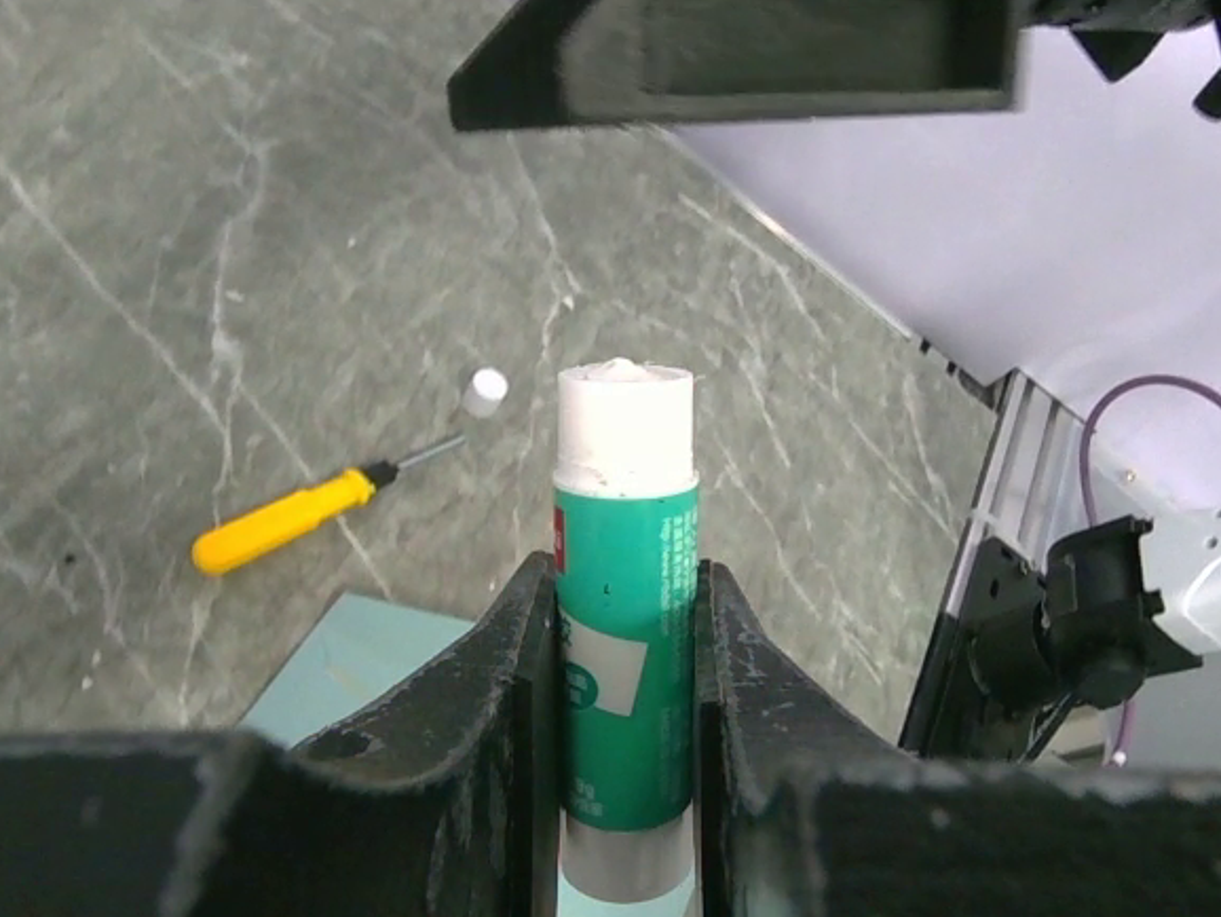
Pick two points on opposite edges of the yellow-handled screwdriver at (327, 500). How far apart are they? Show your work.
Real size ≈ 14.8 cm
Endpoints: (196, 562), (463, 436)
Size in the image = √((463 - 196)² + (562 - 436)²) = 295 px
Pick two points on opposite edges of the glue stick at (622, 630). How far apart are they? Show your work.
Real size ≈ 1.6 cm
Endpoints: (560, 630), (689, 630)
Size in the image = 689 - 560 = 129 px
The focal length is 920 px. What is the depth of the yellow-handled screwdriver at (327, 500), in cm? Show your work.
Depth = focal length · real size / size in the image = 920 · 14.8 / 295 = 46.2 cm
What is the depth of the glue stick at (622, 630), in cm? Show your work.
Depth = focal length · real size / size in the image = 920 · 1.6 / 129 = 11.4 cm
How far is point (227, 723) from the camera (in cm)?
38.5
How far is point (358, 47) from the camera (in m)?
0.60
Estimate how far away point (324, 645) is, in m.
0.41
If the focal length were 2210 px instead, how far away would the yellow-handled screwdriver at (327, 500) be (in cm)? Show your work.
Depth = focal length · real size / size in the image = 2210 · 14.8 / 295 = 110.9 cm
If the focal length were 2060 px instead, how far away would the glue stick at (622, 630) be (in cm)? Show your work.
Depth = focal length · real size / size in the image = 2060 · 1.6 / 129 = 25.6 cm
